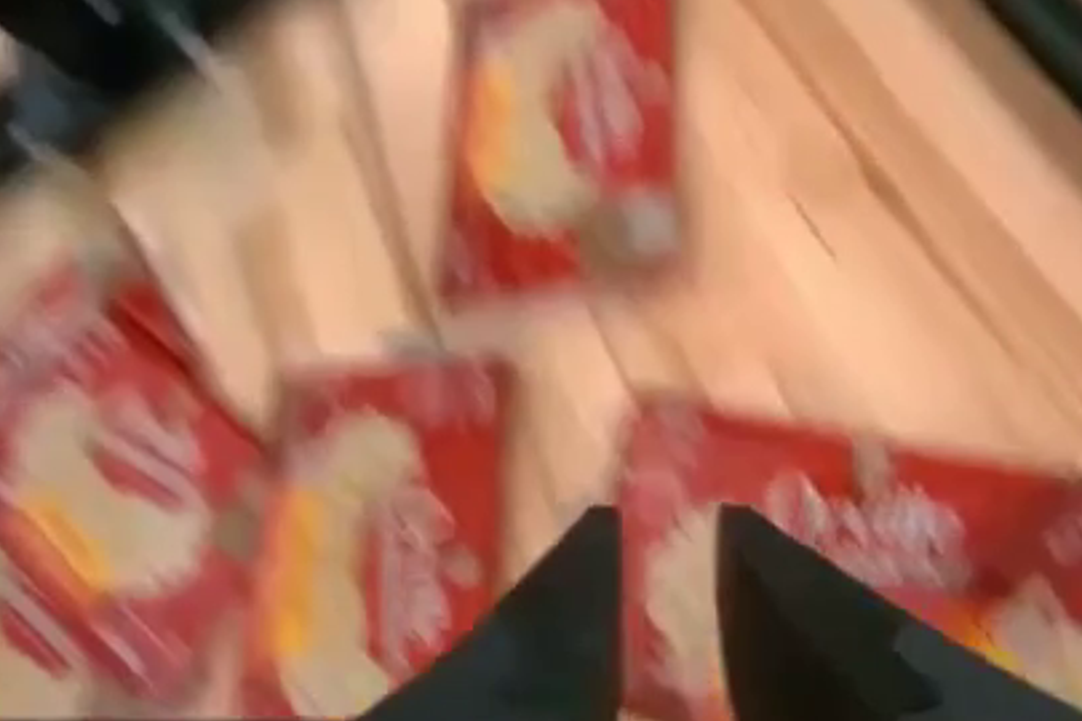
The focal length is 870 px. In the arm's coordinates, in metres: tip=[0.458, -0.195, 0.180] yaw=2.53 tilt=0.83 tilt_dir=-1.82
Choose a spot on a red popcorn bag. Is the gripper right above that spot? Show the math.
Red popcorn bag: at (562, 206)
Going straight down, the gripper lands at: (845, 667)
Error right in the picture ≈ -0.092 m
Error up in the picture ≈ 0.181 m
Picture right, in the arm's axes = (cos(yaw), sin(yaw)) = (cos(2.53), sin(2.53)) = (-0.819, 0.574)
Picture up, in the arm's axes = (-sin(yaw), cos(yaw)) = (-0.574, -0.819)
Move = error right × picture right + error up × picture up = -0.092 × (-0.819, 0.574) + 0.181 × (-0.574, -0.819) = (-0.029, -0.201) m
New position = tip + move = (0.458, -0.195) + (-0.029, -0.201) = (0.429, -0.396) m
Distance to move = √((-0.029)² + (-0.201)²) = 0.203 m
Lined up (within 0.02 m)? 0.203 ≥ 0.02, so no
